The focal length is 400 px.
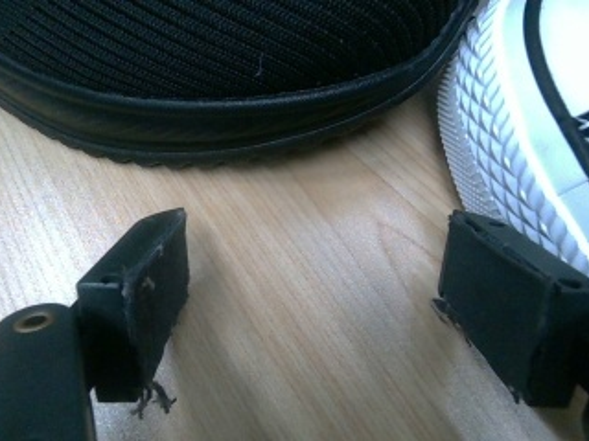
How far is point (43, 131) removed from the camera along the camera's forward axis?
126 millimetres

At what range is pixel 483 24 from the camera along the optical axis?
97mm

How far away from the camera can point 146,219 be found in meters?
0.09

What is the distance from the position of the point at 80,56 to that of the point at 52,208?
0.149 ft

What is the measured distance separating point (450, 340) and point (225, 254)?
62 millimetres

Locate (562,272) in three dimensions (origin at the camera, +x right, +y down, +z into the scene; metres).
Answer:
(0.042, 0.008, 0.065)

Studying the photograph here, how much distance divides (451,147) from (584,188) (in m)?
0.04

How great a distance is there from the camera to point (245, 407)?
92mm

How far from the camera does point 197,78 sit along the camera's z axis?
0.10 metres

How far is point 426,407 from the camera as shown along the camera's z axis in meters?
0.09

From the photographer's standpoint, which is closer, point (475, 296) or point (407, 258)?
point (475, 296)

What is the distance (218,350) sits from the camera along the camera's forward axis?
98 millimetres

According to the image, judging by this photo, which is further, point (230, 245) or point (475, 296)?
point (230, 245)

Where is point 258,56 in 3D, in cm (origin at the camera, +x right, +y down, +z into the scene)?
(-0.9, -4.1, 9.8)

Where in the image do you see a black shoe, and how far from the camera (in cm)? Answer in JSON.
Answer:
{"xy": [190, 56], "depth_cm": 9.7}

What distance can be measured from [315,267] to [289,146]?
3.6cm

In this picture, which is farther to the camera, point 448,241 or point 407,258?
point 407,258

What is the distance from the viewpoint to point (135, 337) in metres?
0.06
